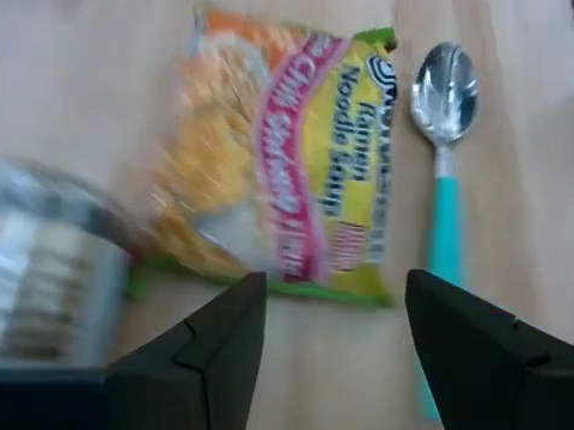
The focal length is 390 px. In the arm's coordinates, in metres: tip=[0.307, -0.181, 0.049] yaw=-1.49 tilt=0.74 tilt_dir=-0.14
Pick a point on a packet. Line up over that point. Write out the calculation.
Packet: pixel (276, 155)
Where the gripper would land: (297, 315)
Error right in the image ≈ -0.015 m
Error up in the image ≈ 0.057 m
Image right, in the arm's axes = (cos(yaw), sin(yaw)) = (cos(-1.49), sin(-1.49)) = (0.081, -0.997)
Image up, in the arm's axes = (-sin(yaw), cos(yaw)) = (0.997, 0.081)
Move = error right · image right + error up · image up = -0.015 · (0.081, -0.997) + 0.057 · (0.997, 0.081) = (0.056, 0.020) m
Target = tip + move = (0.307, -0.181) + (0.056, 0.020) = (0.363, -0.161) m
Distance to move = √(0.056² + 0.020²) = 0.059 m
Lined up before moving (within 0.02 m)? 0.059 ≥ 0.02, so no
